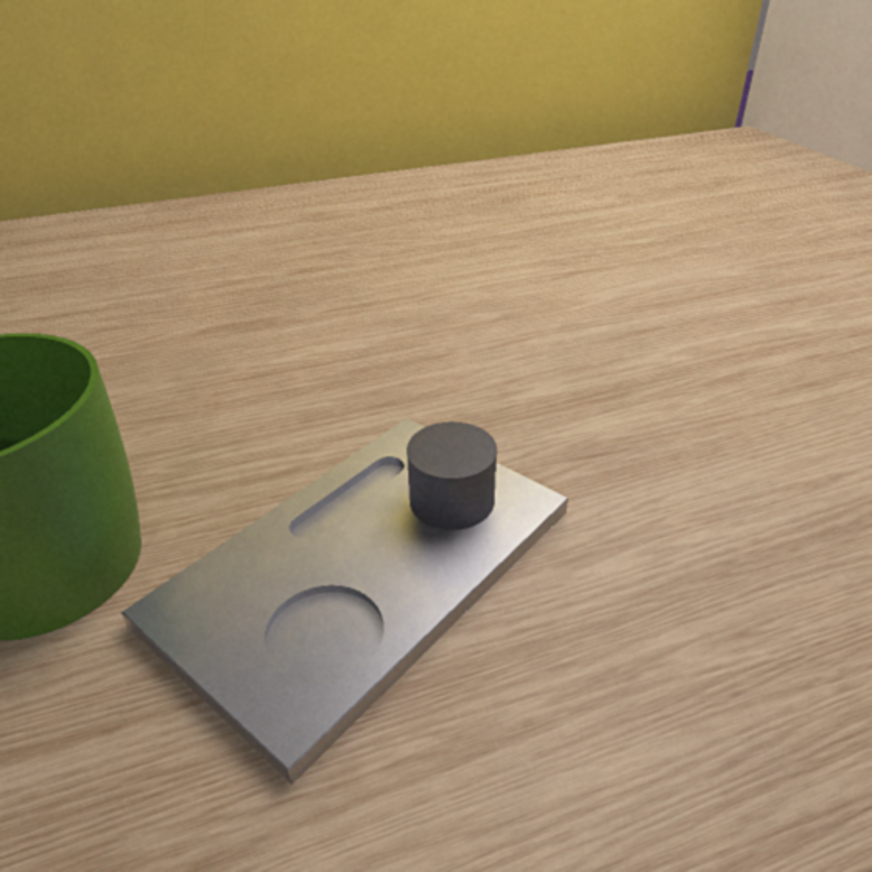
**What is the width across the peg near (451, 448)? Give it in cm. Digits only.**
3.6

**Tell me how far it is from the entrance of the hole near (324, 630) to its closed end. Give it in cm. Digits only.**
0.4

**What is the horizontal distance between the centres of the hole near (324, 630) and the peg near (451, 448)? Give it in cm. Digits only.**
8.1

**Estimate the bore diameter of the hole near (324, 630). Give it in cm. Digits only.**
4.2

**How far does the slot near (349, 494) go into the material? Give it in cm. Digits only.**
0.5

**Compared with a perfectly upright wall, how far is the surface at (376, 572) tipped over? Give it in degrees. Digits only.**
90

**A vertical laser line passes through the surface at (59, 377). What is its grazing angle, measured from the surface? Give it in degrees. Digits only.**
1

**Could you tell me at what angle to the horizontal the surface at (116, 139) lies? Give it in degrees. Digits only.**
90

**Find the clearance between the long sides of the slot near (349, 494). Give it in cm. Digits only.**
1.4

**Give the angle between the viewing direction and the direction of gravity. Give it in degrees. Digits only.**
53

